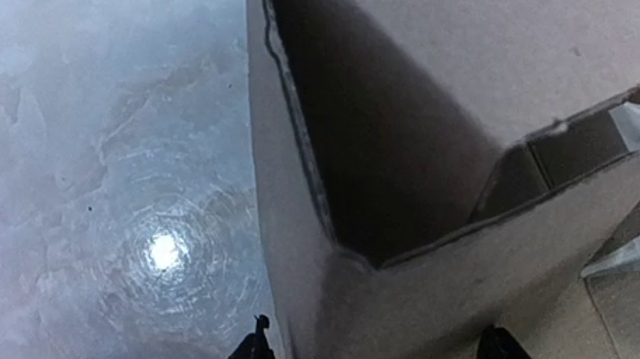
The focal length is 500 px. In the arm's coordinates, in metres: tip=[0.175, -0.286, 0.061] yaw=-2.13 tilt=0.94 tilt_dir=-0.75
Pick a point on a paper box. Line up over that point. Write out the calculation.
Paper box: pixel (482, 37)
Spot straight below the gripper: (331, 348)
Error right in the image ≈ 0.001 m
Error up in the image ≈ 0.040 m
Image right, in the arm's axes = (cos(yaw), sin(yaw)) = (cos(-2.13), sin(-2.13)) = (-0.531, -0.848)
Image up, in the arm's axes = (-sin(yaw), cos(yaw)) = (0.848, -0.531)
Move = error right * image right + error up * image up = 0.001 * (-0.531, -0.848) + 0.040 * (0.848, -0.531) = (0.033, -0.022) m
New position = tip + move = (0.175, -0.286) + (0.033, -0.022) = (0.208, -0.308) m
Length of the move = sqrt(0.033^2 + (-0.022)^2) = 0.040 m
Lined up to begin with (within 0.02 m)? 0.040 >= 0.02, so no
